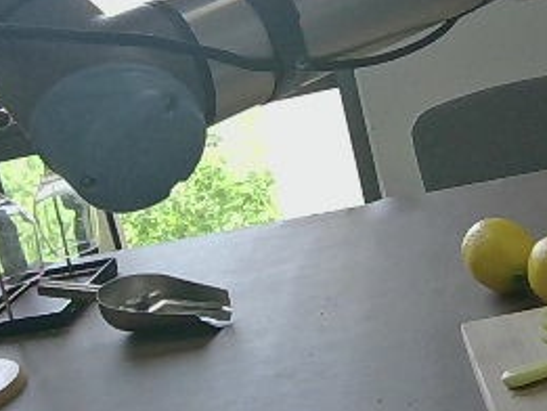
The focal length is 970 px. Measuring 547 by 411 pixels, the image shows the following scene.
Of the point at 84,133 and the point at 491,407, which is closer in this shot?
the point at 84,133

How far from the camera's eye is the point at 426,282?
97.9 cm

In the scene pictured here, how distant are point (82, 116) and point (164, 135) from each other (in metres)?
0.040

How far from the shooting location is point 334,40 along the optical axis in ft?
1.721

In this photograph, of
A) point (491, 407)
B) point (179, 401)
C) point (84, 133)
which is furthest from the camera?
point (179, 401)

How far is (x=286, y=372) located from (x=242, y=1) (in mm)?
419

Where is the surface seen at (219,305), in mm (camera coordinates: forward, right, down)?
(1013, -56, 103)

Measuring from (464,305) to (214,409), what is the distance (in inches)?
9.85

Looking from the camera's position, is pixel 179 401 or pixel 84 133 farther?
pixel 179 401

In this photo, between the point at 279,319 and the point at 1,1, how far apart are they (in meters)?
0.552

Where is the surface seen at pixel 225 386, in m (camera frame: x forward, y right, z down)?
(0.842, -0.041, 0.156)

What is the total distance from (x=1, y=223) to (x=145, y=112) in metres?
0.780

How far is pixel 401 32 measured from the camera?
55.4 cm

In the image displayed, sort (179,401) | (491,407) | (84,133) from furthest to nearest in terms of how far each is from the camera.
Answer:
1. (179,401)
2. (491,407)
3. (84,133)

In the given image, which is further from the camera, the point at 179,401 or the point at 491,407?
the point at 179,401

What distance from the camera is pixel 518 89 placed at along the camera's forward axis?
180.3 cm

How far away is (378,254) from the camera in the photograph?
1106mm

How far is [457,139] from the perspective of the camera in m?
1.820

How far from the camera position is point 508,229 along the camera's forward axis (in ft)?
2.926

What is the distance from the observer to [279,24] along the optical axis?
0.506m

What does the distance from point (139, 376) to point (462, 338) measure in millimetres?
303

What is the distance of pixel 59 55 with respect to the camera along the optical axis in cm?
47.2

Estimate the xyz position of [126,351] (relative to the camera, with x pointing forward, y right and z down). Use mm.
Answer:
(997, -149, 148)
